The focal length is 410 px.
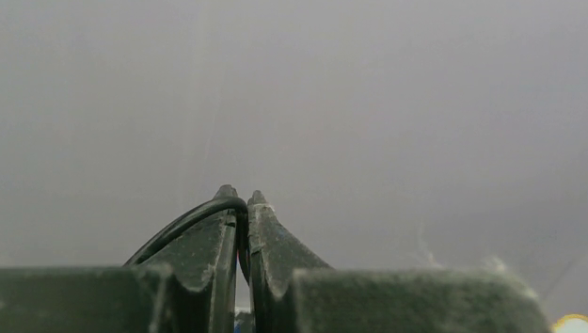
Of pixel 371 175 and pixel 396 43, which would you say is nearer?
pixel 396 43

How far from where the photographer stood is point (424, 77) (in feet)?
2.14

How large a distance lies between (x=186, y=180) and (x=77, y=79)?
23.9 cm

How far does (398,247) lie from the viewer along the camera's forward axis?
33.14 inches

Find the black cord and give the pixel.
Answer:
[177, 225]

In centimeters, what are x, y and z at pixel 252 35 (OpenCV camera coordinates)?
(-6.0, -19.0, 57.9)

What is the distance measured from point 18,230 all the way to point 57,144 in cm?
21.2

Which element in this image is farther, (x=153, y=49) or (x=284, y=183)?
(x=284, y=183)

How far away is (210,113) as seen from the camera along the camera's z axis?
24.90 inches

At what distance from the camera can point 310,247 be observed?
81.1 centimetres

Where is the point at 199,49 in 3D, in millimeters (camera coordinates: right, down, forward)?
(-138, -171, 578)

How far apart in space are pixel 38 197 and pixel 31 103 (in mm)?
181

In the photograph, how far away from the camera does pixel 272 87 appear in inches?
24.63

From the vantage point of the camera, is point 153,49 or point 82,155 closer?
point 153,49

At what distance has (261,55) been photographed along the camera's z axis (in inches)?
23.48

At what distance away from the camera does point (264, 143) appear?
675mm

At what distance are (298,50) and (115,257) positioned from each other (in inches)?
20.44

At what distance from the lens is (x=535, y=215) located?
842 millimetres
